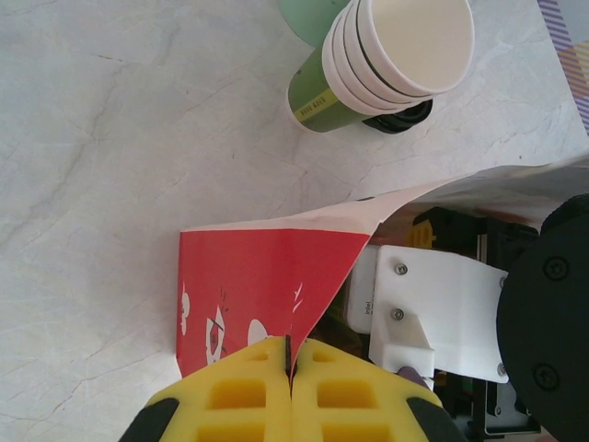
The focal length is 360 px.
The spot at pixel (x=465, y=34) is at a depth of 24.4cm.
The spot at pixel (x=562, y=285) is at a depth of 9.1cm.
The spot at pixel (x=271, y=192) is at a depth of 34.9cm.
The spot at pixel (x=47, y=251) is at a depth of 27.2cm.
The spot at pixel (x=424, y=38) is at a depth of 23.4cm.
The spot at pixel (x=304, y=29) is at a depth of 36.3cm.
